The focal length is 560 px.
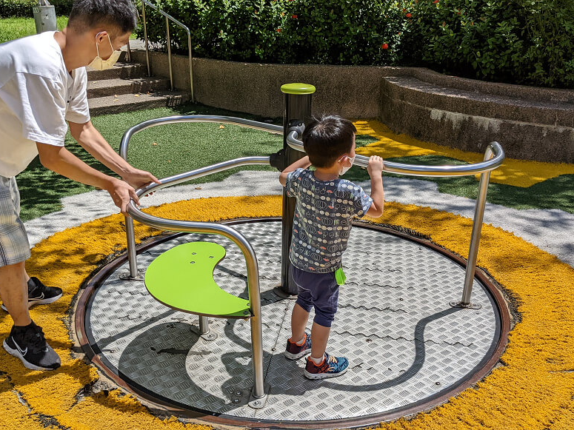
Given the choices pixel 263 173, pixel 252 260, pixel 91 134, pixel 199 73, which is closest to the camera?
pixel 252 260

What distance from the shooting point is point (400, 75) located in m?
7.71

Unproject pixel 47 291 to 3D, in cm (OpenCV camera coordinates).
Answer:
(-144, 46, 330)

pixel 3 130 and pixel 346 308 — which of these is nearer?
pixel 3 130

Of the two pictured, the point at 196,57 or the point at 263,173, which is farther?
the point at 196,57

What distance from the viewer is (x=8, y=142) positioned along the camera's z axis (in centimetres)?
240

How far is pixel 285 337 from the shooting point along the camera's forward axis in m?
3.00

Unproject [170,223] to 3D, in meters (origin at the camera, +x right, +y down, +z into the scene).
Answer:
(-0.44, 0.03, 2.12)

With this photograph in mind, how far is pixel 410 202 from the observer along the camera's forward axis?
495 centimetres

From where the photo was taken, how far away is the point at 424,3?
25.3ft

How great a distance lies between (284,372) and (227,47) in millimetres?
6604

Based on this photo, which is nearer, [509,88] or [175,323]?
[175,323]

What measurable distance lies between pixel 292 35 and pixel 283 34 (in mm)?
145

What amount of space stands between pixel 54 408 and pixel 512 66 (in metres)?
6.58

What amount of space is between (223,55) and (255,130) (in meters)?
1.91

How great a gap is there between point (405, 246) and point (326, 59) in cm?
494

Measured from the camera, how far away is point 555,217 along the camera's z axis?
4651mm

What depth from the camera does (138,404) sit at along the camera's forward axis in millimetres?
2453

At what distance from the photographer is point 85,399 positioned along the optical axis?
2474 mm

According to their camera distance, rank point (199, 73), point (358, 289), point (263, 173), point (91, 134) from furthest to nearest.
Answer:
1. point (199, 73)
2. point (263, 173)
3. point (358, 289)
4. point (91, 134)

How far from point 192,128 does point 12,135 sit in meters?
5.06

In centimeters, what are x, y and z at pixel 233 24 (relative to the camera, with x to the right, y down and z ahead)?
(-80, -284, 833)

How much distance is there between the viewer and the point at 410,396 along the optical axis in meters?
2.57
